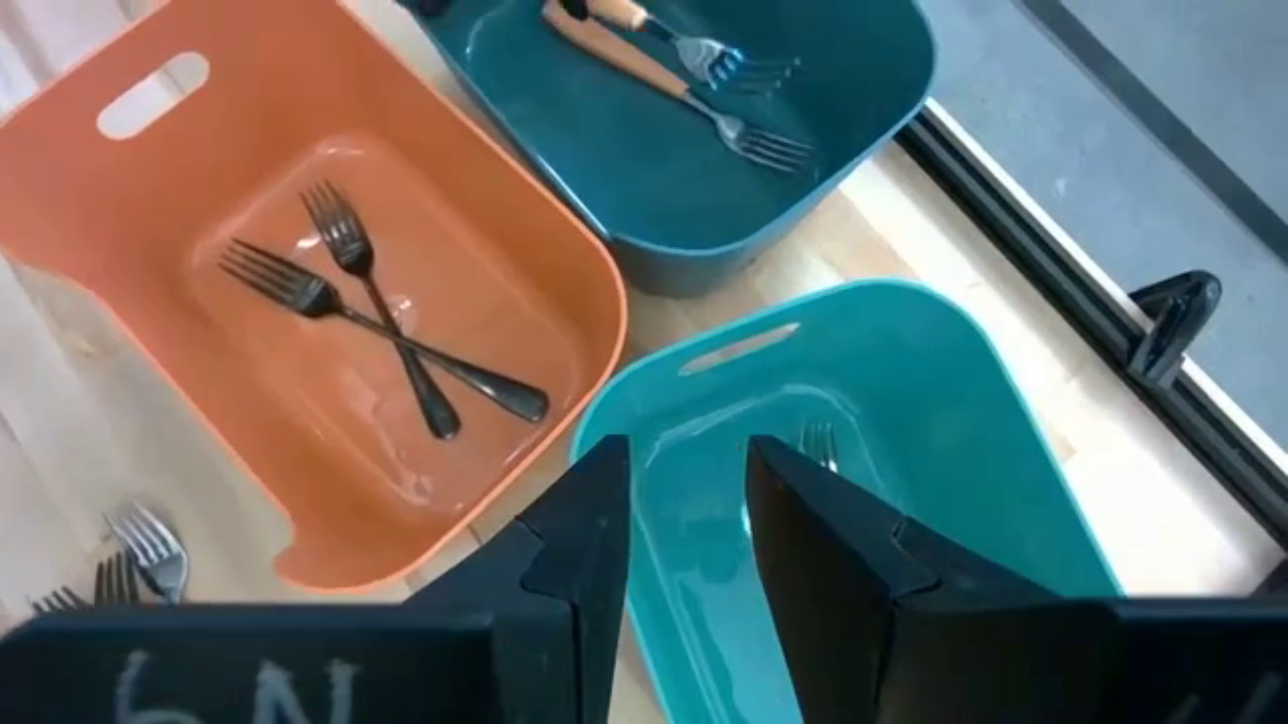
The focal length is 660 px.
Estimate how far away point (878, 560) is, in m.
0.067
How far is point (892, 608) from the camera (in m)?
0.061
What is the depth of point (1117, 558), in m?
0.373
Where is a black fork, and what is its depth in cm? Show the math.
Pixel: (292, 288)
Endpoints: (223, 252), (547, 414)
Span in the image = sqrt((547 - 223)^2 + (414 - 252)^2) = 362 px
Real span ≈ 22.3 cm
Depth = focal length * real span / span in the image = 660 * 22.3 / 362 = 40.7 cm
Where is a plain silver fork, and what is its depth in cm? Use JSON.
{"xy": [145, 535], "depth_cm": 36.1}
